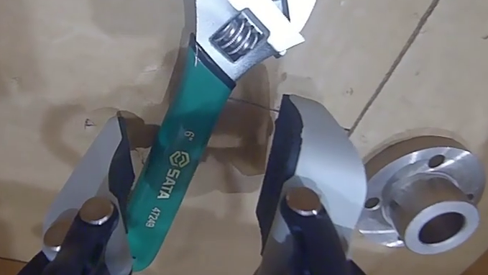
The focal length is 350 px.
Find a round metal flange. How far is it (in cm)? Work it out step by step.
Location: (425, 186)
Edges: (414, 251), (431, 136)
Apparent size = sqrt((431 - 414)^2 + (251 - 136)^2) = 116 px
Physical size ≈ 4.8 cm
Depth = focal length * physical size / apparent size = 350 * 4.8 / 116 = 14.5 cm
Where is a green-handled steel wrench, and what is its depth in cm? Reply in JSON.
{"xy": [246, 24], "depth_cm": 10.3}
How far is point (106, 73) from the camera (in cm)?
11.8
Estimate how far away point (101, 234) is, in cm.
8.3
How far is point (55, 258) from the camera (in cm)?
7.9
